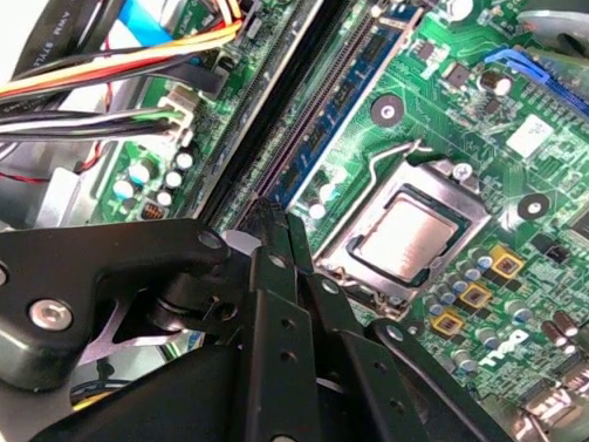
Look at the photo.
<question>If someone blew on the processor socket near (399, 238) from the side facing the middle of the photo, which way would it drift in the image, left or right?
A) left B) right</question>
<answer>B) right</answer>
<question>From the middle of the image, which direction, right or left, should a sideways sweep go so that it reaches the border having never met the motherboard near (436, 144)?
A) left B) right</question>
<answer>A) left</answer>
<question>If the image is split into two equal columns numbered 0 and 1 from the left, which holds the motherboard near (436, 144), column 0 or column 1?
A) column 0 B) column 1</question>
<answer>B) column 1</answer>
